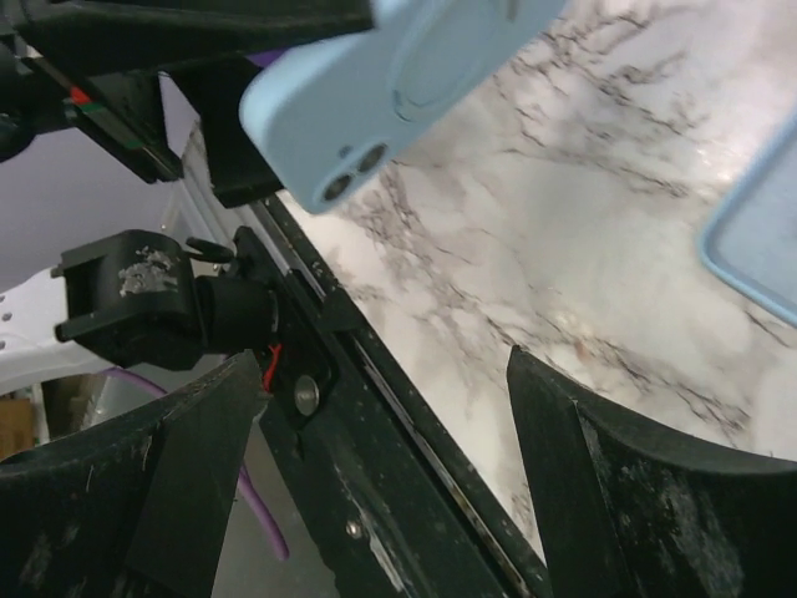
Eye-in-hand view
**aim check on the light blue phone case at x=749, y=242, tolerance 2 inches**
no

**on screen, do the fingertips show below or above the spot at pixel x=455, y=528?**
above

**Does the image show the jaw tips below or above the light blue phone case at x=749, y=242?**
below

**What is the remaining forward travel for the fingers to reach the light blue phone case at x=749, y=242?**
5.4 centimetres

